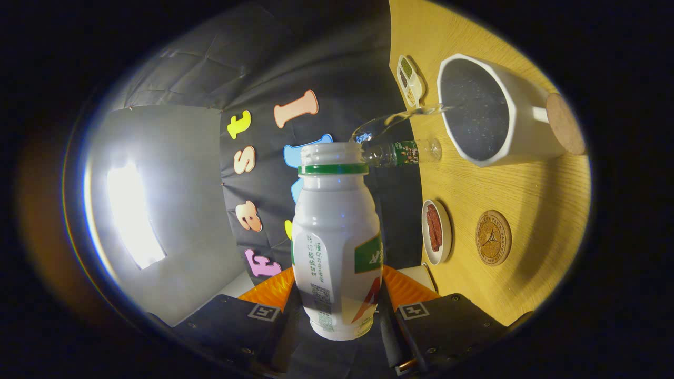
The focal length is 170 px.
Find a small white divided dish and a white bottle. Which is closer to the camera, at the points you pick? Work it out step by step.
Small white divided dish: at (436, 256), depth ~ 38.5 cm
White bottle: at (338, 249), depth ~ 8.0 cm
Comparison: 8.0 < 38.5
Closer to the camera: white bottle
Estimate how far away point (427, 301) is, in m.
0.063
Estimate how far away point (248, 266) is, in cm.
118.3
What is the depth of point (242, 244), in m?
1.168
